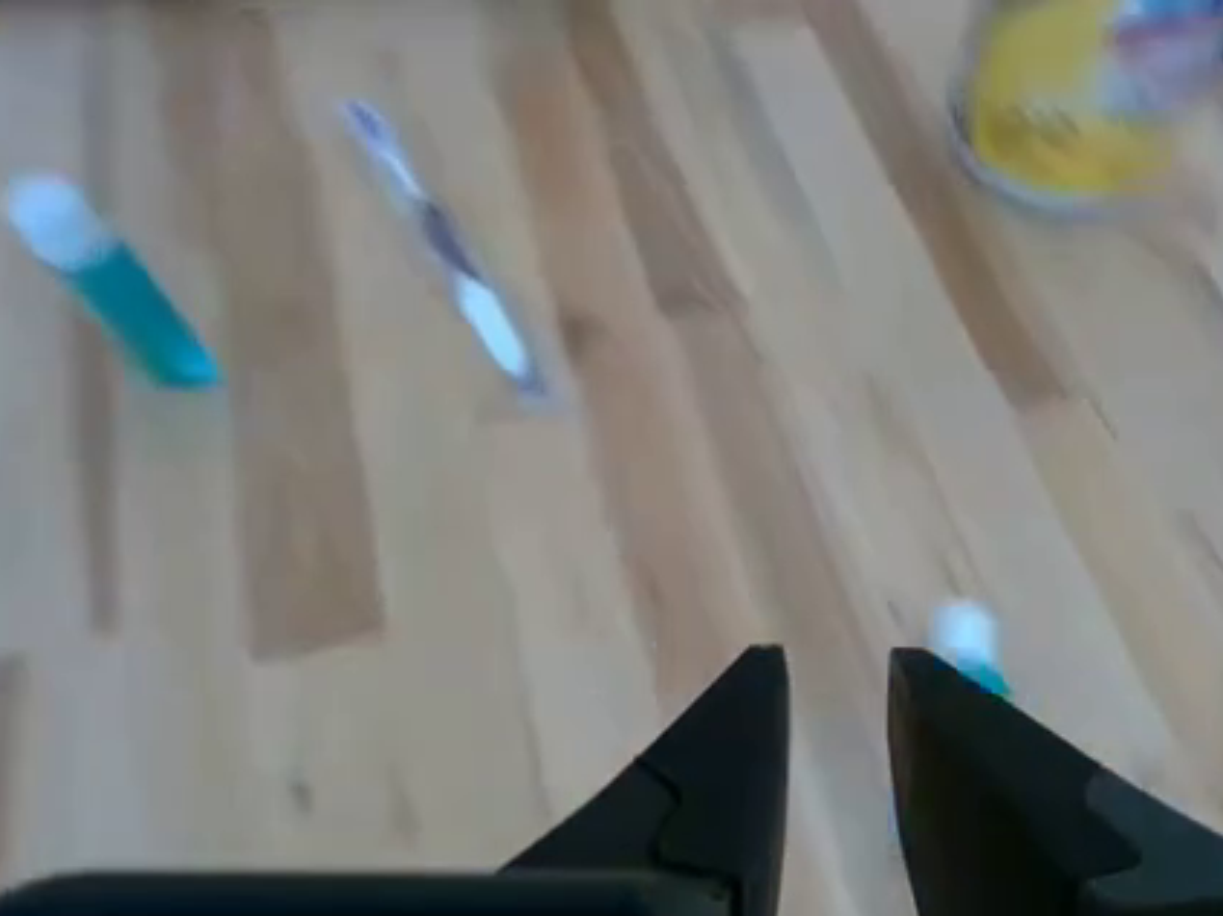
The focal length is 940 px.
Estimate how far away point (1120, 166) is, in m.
0.429
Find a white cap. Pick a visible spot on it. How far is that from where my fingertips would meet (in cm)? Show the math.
Where the fingertips would meet: at (840, 686), depth ≈ 10.9 cm
White cap: at (65, 232), depth ≈ 30.6 cm
Forward = object depth - fingertip depth = 30.6 - 10.9 = 19.7 cm
Right of the fingertips ≈ -23.5 cm
Down from the fingertips ≈ -11.5 cm
Distance = √(forward² + right² + down²) = √(19.7² + (-23.5)² + (-11.5)²) = 32.8 cm
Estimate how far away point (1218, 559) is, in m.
0.377
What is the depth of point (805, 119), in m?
0.479
